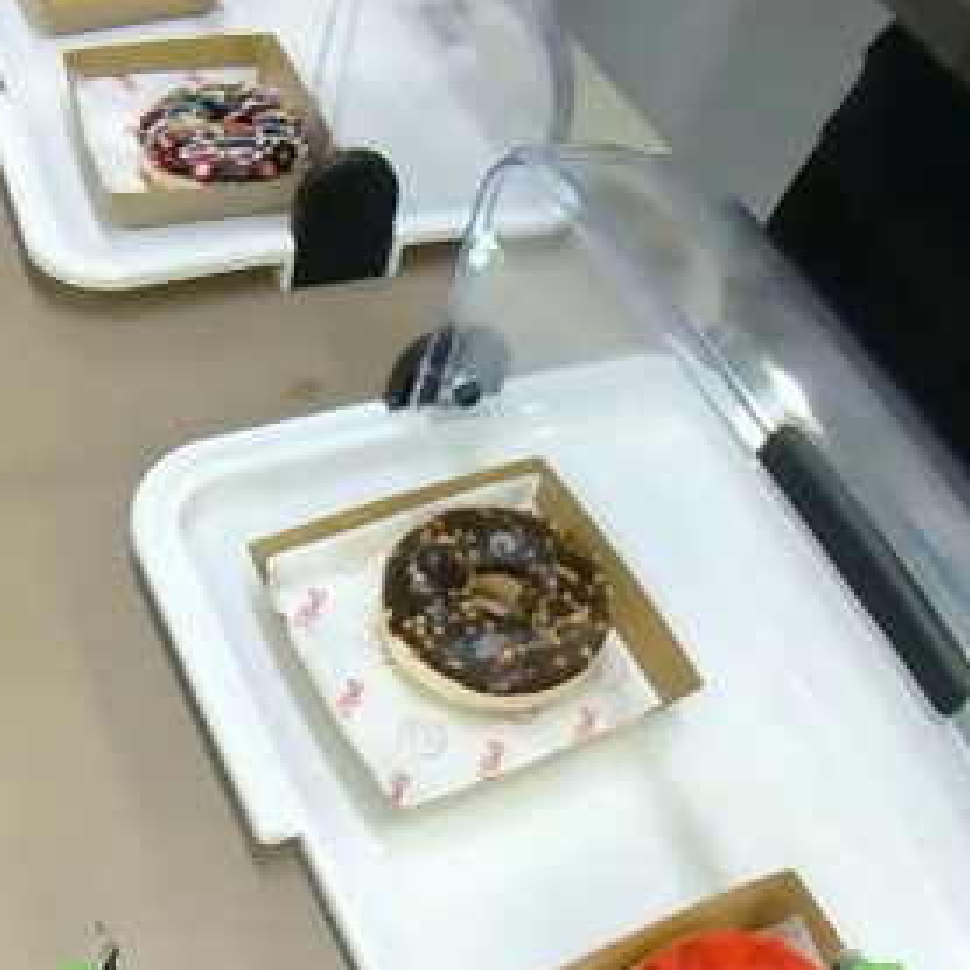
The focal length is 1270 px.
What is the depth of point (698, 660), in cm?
54.3
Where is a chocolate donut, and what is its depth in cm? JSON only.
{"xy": [499, 604], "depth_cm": 51.0}
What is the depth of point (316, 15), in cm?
77.7
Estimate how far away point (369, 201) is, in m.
0.598
